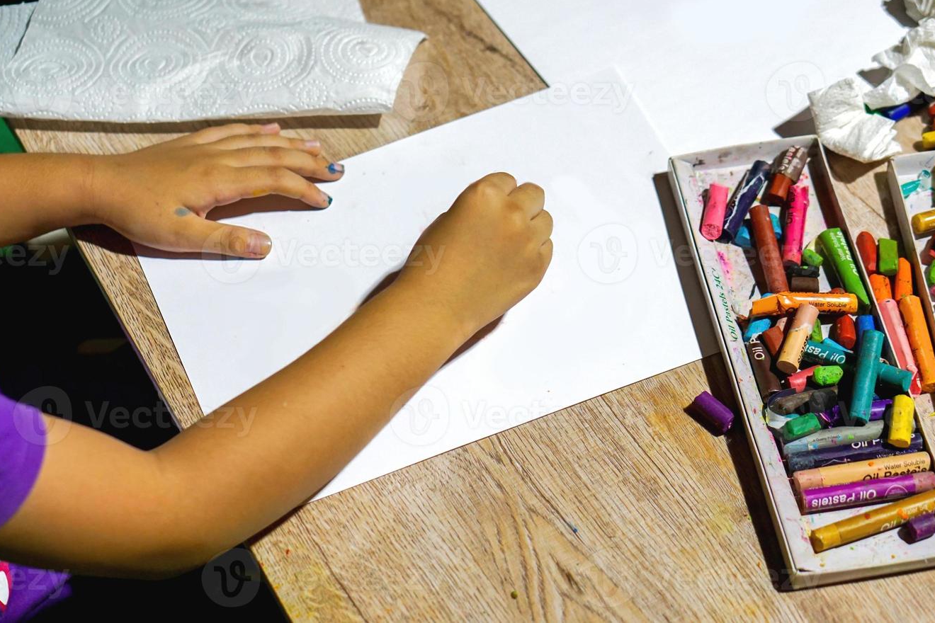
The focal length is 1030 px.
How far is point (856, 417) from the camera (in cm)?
54.9
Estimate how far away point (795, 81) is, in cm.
68.3
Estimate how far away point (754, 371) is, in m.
0.571
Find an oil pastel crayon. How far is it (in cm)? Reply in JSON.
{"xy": [876, 520], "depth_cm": 52.5}
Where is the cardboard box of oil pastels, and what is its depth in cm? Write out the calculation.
Location: (772, 395)
Edges: (732, 149), (888, 573)
Span in pixels = sqrt((888 - 732)^2 + (573 - 149)^2) = 452 px
True span ≈ 24.4 cm
Distance = focal length * true span / span in pixels = 1030 * 24.4 / 452 = 55.6 cm
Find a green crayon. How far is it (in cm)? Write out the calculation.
Location: (865, 376)
Edges: (857, 425), (873, 330)
Span in pixels = sqrt((873 - 857)^2 + (425 - 330)^2) = 96 px
True span ≈ 5.2 cm
Distance = focal length * true span / span in pixels = 1030 * 5.2 / 96 = 55.8 cm
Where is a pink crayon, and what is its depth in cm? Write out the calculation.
Location: (898, 337)
Edges: (884, 299), (918, 388)
Span in pixels = sqrt((918 - 884)^2 + (388 - 299)^2) = 95 px
True span ≈ 5.4 cm
Distance = focal length * true span / span in pixels = 1030 * 5.4 / 95 = 58.5 cm
